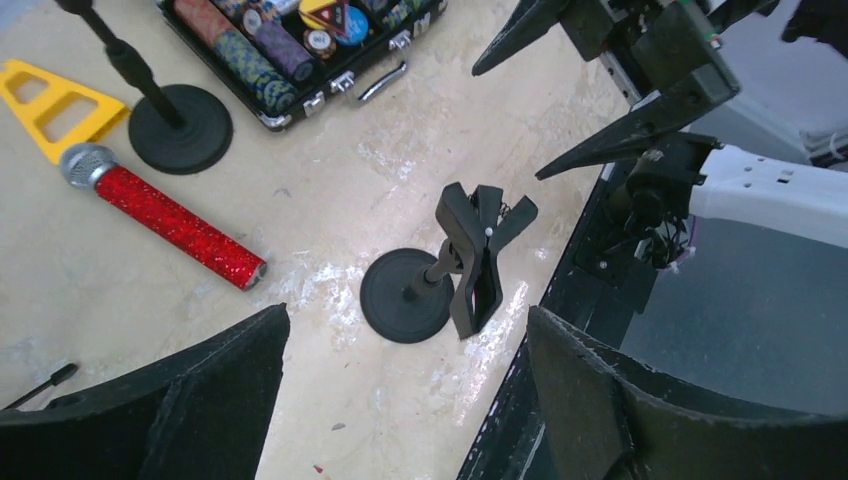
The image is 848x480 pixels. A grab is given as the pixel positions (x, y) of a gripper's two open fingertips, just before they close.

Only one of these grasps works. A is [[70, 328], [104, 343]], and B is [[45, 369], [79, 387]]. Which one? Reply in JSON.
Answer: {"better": "B", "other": "misses"}

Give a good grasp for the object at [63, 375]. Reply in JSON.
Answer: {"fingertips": [[49, 370], [74, 386]]}

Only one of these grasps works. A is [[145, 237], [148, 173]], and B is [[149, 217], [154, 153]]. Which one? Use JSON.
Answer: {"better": "A", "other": "finger_hits_object"}

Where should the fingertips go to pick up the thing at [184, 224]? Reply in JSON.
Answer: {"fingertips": [[155, 244], [191, 201]]}

